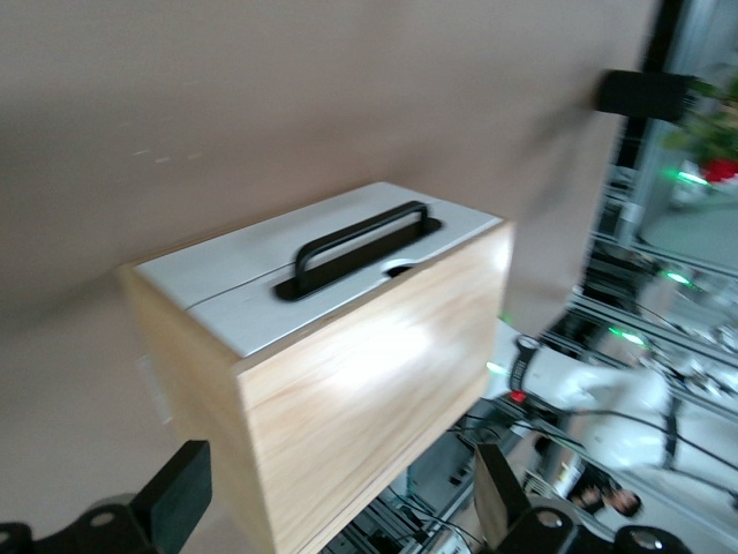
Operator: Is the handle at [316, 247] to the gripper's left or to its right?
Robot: left
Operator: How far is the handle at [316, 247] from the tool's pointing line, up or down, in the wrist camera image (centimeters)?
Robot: up 7.2 cm
